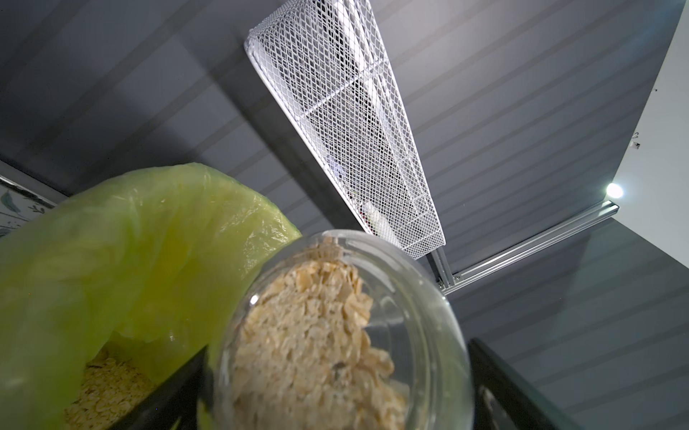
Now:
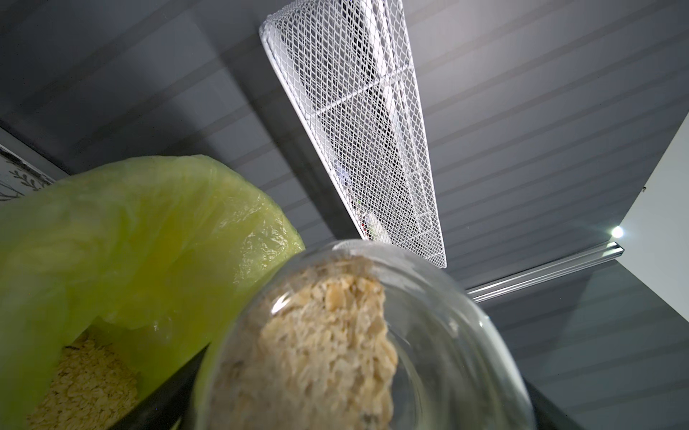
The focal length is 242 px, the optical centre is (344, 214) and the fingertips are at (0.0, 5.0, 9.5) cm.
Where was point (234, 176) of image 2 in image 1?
[228, 180]
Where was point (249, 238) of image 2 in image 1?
[250, 239]
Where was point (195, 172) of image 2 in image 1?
[189, 179]
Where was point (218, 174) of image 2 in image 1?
[212, 179]
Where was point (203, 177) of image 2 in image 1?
[198, 183]
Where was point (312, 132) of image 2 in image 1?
[303, 132]
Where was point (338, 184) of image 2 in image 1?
[333, 177]
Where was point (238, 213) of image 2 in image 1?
[236, 216]
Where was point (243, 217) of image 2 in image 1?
[242, 219]
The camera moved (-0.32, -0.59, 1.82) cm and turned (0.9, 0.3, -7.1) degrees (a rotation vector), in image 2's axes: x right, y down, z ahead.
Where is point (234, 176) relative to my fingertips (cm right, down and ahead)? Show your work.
Same point in image 1: (228, 180)
Lens distortion: small
Corrected for the turn = (228, 180) rotated by (-0.9, -0.3, 7.1) degrees = (232, 170)
Disparity in y = 170 - 176 = -6 px, too small to triangulate
Depth ~ 20.2 cm
Right of the camera ~ -9.2 cm
Down from the camera ~ -3.0 cm
Offset = (right, down, depth) - fingertips = (-9.2, -3.0, 20.2) - (0.0, 5.0, 9.5) = (-9.2, -8.0, 10.7) cm
If I closed now, would that point be between the fingertips? no
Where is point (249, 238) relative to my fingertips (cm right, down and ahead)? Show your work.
Same point in image 1: (250, 239)
Lens distortion: small
Corrected for the turn = (250, 239) rotated by (-0.9, -0.3, 7.1) degrees = (246, 231)
Disparity in y = 231 - 238 = -7 px, too small to triangulate
Depth ~ 24.0 cm
Right of the camera = (x - centre x) * depth / focal length = (249 - 344) * 24.0 / 242 = -9.4 cm
Down from the camera = (y - centre y) * depth / focal length = (238 - 214) * 24.0 / 242 = 2.4 cm
Offset = (right, down, depth) - fingertips = (-9.4, 2.4, 24.0) - (0.0, 5.0, 9.5) = (-9.4, -2.6, 14.5) cm
If I closed now, would that point be between the fingertips? no
